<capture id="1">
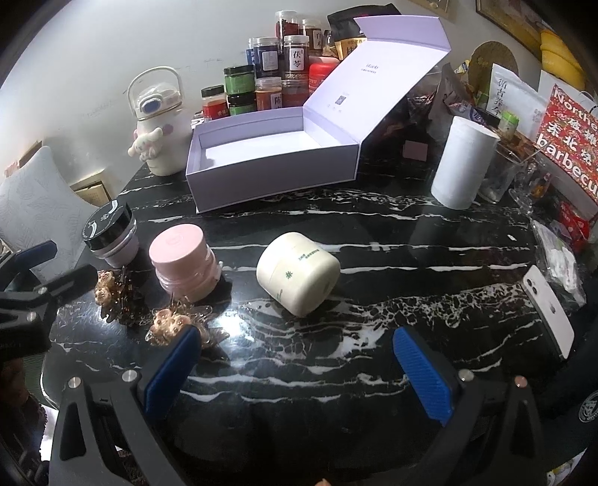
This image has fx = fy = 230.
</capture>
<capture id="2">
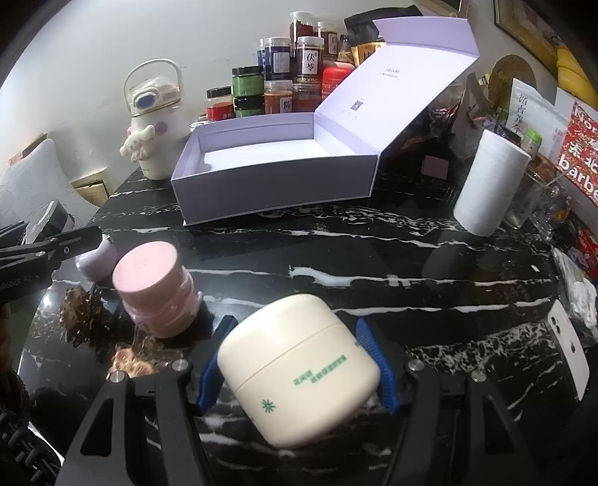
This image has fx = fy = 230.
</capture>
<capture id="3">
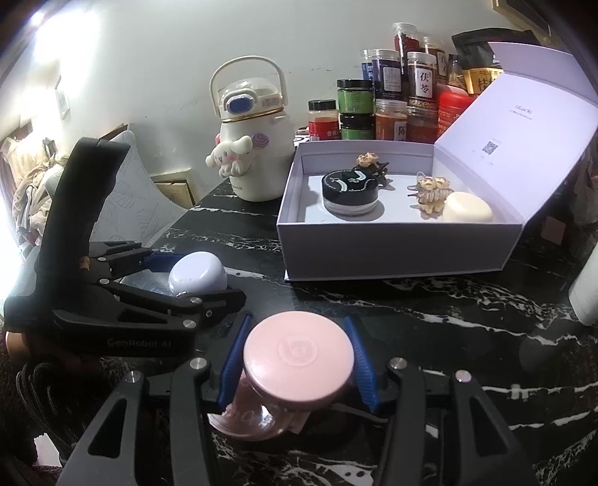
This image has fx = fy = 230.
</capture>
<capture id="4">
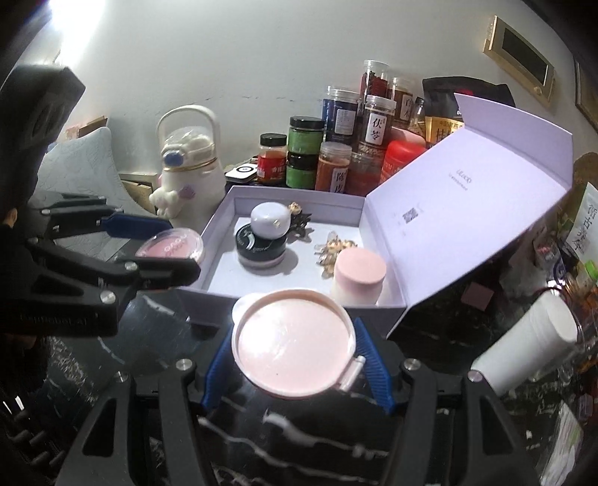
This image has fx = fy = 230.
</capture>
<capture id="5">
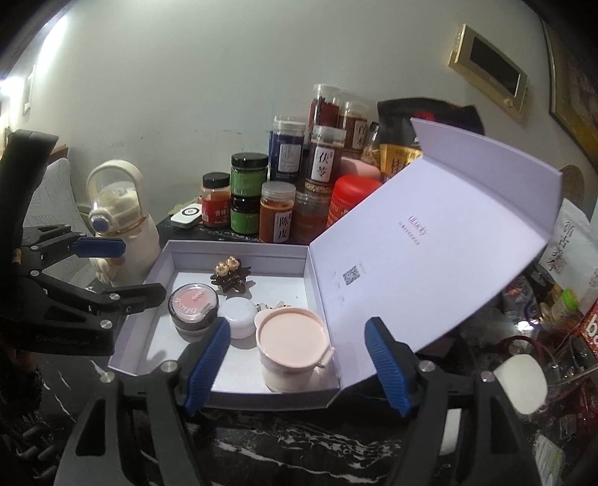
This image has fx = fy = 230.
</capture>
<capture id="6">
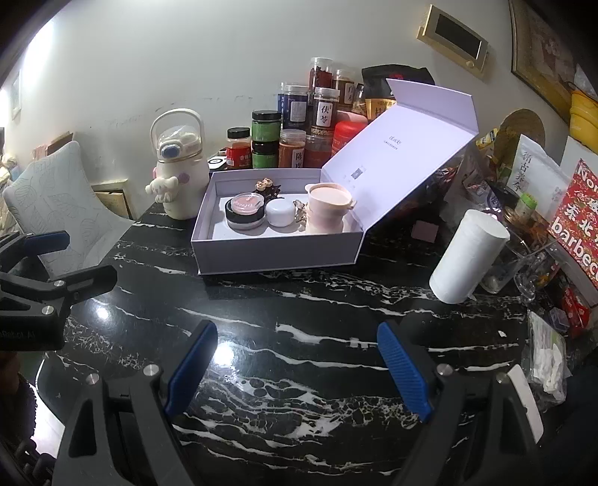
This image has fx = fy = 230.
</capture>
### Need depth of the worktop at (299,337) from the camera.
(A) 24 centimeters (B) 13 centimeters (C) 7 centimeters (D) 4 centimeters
(A) 24 centimeters

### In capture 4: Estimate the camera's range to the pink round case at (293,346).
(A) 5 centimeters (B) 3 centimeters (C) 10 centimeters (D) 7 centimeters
(C) 10 centimeters

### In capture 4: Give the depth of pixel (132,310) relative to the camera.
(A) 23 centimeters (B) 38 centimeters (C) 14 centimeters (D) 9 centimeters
(A) 23 centimeters

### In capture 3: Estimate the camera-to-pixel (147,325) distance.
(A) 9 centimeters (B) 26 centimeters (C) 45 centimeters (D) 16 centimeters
(A) 9 centimeters

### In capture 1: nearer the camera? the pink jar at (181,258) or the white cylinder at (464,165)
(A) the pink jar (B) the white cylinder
(A) the pink jar

